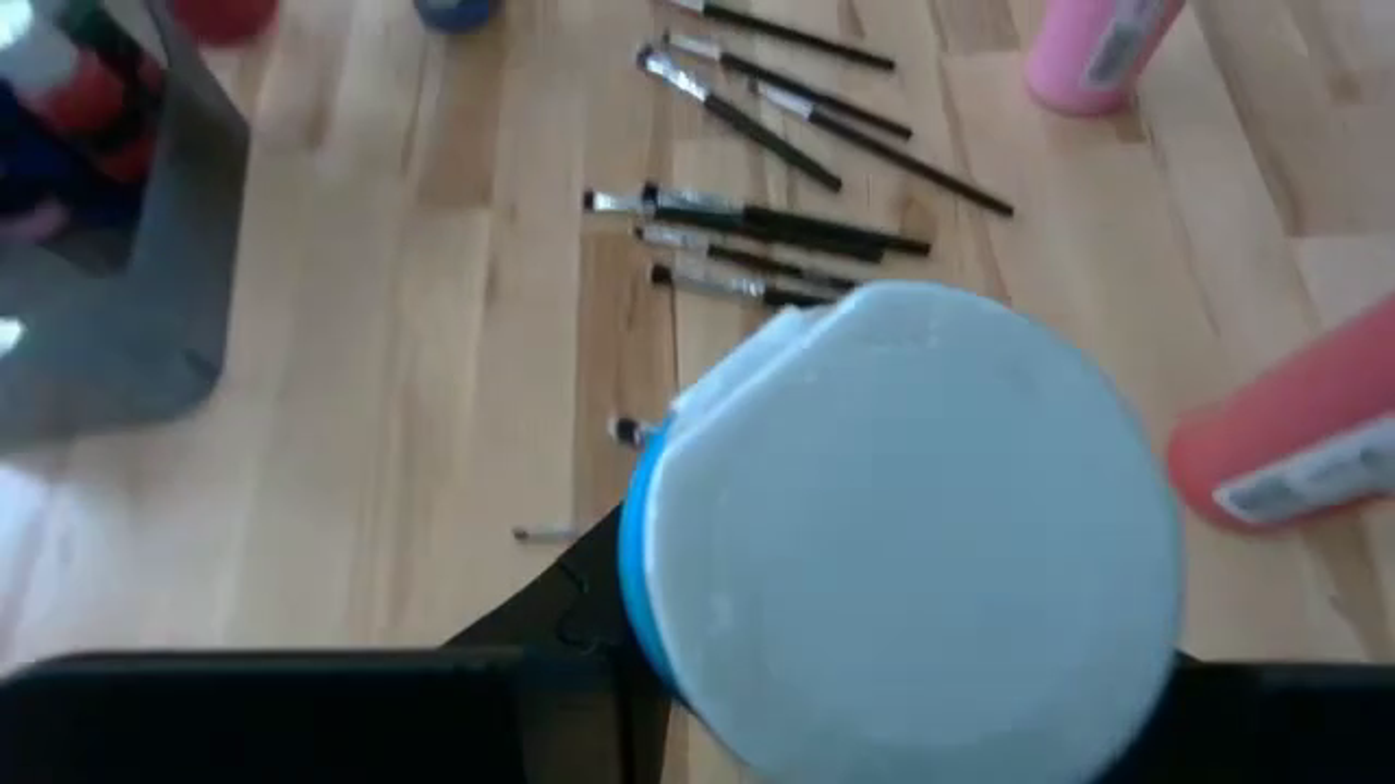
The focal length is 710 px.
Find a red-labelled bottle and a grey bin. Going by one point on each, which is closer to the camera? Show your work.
Red-labelled bottle: pixel (1280, 456), depth ≈ 21.5 cm
Grey bin: pixel (114, 360), depth ≈ 26.5 cm
Compare the depths: 21.5 < 26.5
Closer: red-labelled bottle
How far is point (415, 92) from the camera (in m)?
0.37
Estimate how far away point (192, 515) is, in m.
0.29
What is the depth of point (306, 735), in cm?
3.5
